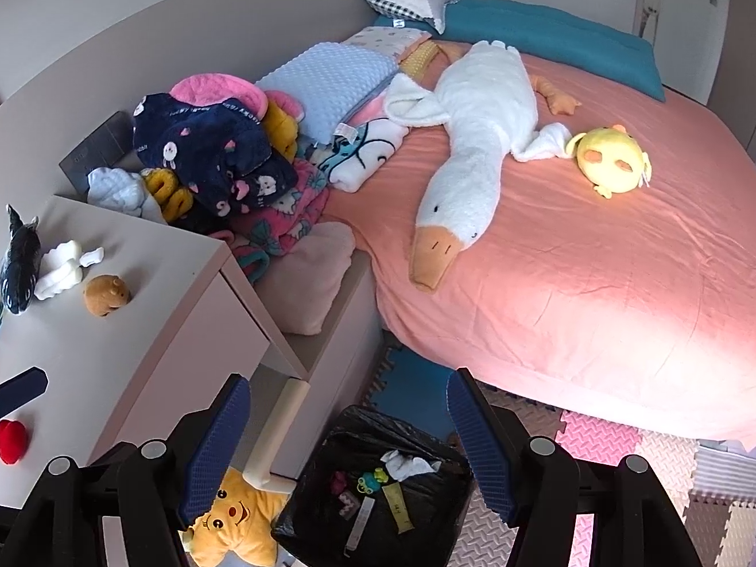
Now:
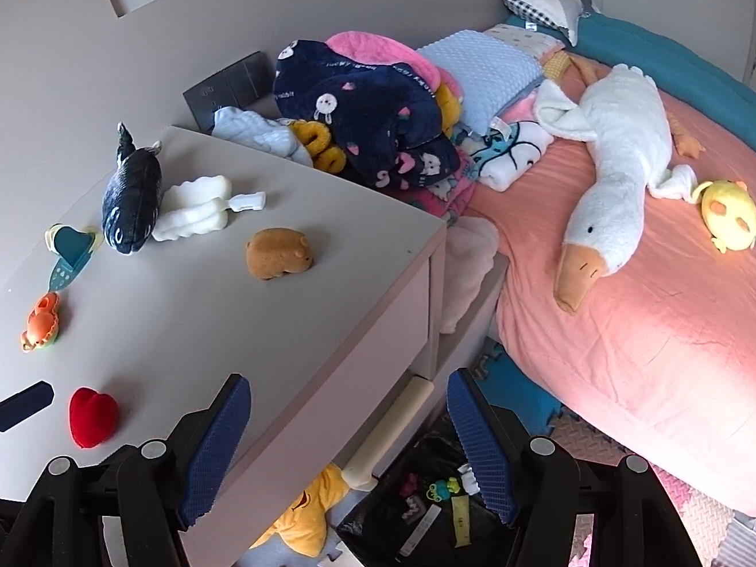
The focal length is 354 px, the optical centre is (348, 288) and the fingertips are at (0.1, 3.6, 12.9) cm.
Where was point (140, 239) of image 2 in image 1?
[23, 301]
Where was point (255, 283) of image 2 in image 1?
[97, 319]
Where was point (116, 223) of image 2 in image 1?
[7, 292]
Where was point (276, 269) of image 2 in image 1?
[103, 307]
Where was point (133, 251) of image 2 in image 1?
[21, 311]
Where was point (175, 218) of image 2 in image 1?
[46, 280]
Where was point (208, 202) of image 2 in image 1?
[65, 263]
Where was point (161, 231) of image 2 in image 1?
[40, 292]
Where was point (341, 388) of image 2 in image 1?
[166, 391]
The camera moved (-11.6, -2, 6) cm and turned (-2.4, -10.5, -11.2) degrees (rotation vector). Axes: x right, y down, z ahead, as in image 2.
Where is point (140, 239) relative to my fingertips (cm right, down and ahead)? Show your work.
In image 1: (23, 301)
Lens distortion: too large to triangulate
Depth: about 24.5 cm
Right of the camera: about -16.5 cm
Down from the camera: about -3.9 cm
From the fingertips = (right, down, depth) - fingertips = (-16.5, -3.9, 24.5) - (0.1, 3.6, 12.9) = (-16.6, -7.5, 11.6) cm
Between the fingers? no
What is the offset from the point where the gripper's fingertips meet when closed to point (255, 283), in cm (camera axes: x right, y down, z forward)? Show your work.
In image 1: (97, 319)
Lens distortion: too large to triangulate
Depth: about 25.3 cm
Right of the camera: about -6.8 cm
Down from the camera: about -0.4 cm
From the fingertips = (right, down, depth) - fingertips = (-6.8, -0.4, 25.3) - (0.1, 3.6, 12.9) = (-6.9, -4.0, 12.4) cm
Between the fingers? no
